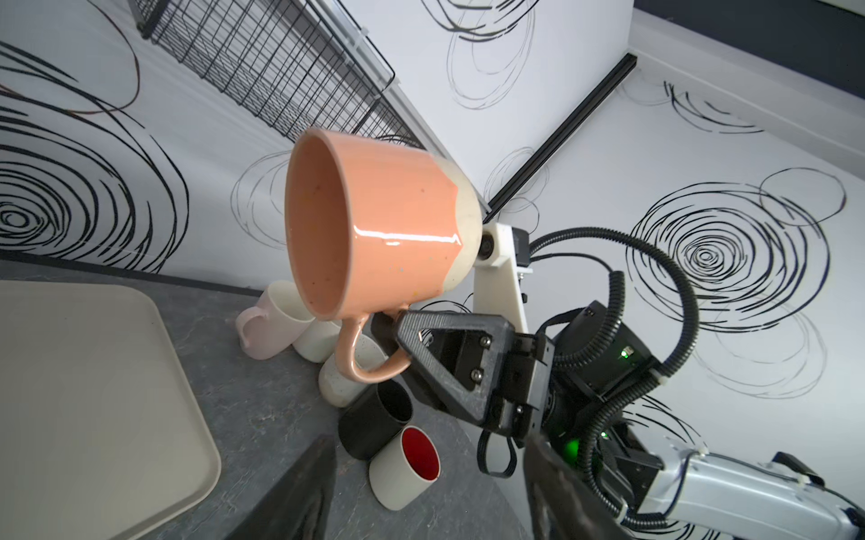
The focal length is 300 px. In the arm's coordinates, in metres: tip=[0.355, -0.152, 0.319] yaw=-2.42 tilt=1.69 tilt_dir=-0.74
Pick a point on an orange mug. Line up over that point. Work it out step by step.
Orange mug: pixel (383, 209)
Going straight down, the gripper lands: below the picture
Gap right in the picture ~ -0.055 m
Gap up in the picture ~ 0.058 m
Picture right, in the arm's axes = (cos(yaw), sin(yaw)) = (cos(-2.42), sin(-2.42)) = (-0.751, -0.661)
Picture up, in the arm's axes = (-sin(yaw), cos(yaw)) = (0.661, -0.751)
Move = gap right * picture right + gap up * picture up = -0.055 * (-0.751, -0.661) + 0.058 * (0.661, -0.751) = (0.080, -0.007) m
Target = tip + move = (0.355, -0.152) + (0.080, -0.007) = (0.435, -0.159) m
Distance to move = sqrt(0.080**2 + (-0.007)**2) = 0.080 m
Lined up to begin with (within 0.02 m)? 0.080 >= 0.02, so no
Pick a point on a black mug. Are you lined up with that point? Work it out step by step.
Black mug: pixel (376, 415)
Going straight down, the gripper lands: below the picture
Gap right in the picture ~ 0.115 m
Gap up in the picture ~ 0.301 m
Picture right, in the arm's axes = (cos(yaw), sin(yaw)) = (cos(-2.42), sin(-2.42)) = (-0.751, -0.661)
Picture up, in the arm's axes = (-sin(yaw), cos(yaw)) = (0.661, -0.751)
Move = gap right * picture right + gap up * picture up = 0.115 * (-0.751, -0.661) + 0.301 * (0.661, -0.751) = (0.113, -0.302) m
Target = tip + move = (0.355, -0.152) + (0.113, -0.302) = (0.468, -0.454) m
Distance to move = sqrt(0.113**2 + (-0.302)**2) = 0.322 m
Lined up (within 0.02 m)? 0.322 >= 0.02, so no
